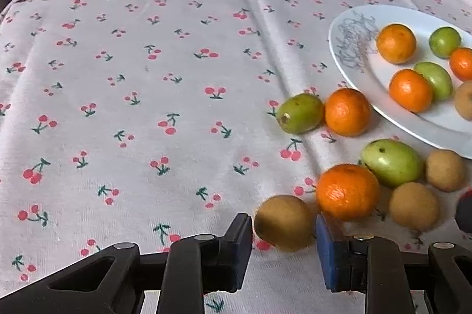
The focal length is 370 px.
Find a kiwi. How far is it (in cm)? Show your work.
Pixel: (286, 222)
Opposite edges: (283, 251), (286, 195)
Size in the image = √((286 − 283)² + (251 − 195)²) = 56 px
Actual size ≈ 2.7 cm
Distance from the camera = focal length × actual size / size in the image = 370 × 2.7 / 56 = 17.8 cm
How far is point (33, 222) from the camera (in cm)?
15.4
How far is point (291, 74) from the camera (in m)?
0.27
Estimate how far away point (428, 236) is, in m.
0.20
